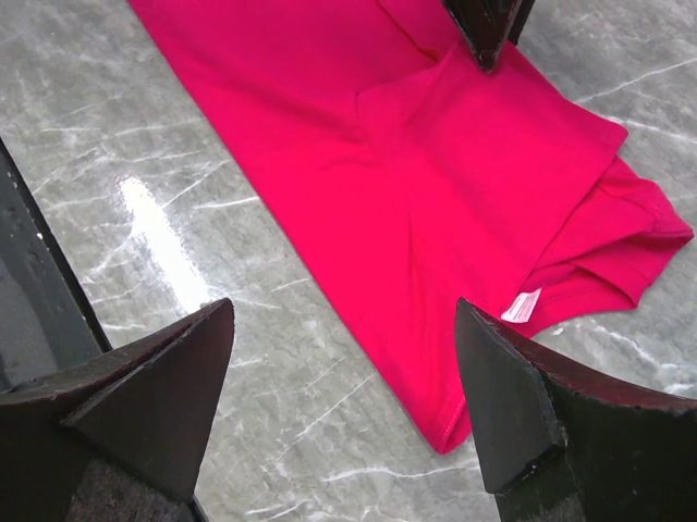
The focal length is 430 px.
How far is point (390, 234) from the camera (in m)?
0.329
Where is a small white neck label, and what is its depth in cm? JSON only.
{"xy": [518, 314], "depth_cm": 30.7}
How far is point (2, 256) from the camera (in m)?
0.330
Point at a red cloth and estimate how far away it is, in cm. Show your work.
Pixel: (427, 182)
Opposite edges: (285, 229), (528, 63)
Size in pixels = √((528 − 285)² + (229 − 63)²) = 294 px
Physical size ≈ 24.9 cm
Depth = focal length × physical size / size in pixels = 430 × 24.9 / 294 = 36.4 cm
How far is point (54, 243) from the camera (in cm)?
33.5
